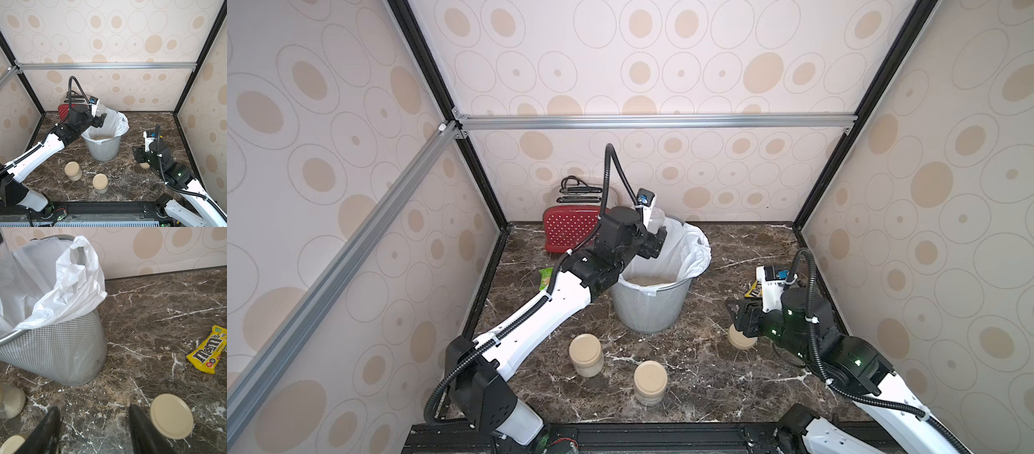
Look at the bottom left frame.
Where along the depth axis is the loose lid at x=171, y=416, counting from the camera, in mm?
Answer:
298 mm.
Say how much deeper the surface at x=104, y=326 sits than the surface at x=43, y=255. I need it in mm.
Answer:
196 mm.
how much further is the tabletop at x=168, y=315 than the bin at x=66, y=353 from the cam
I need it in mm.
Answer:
208 mm.
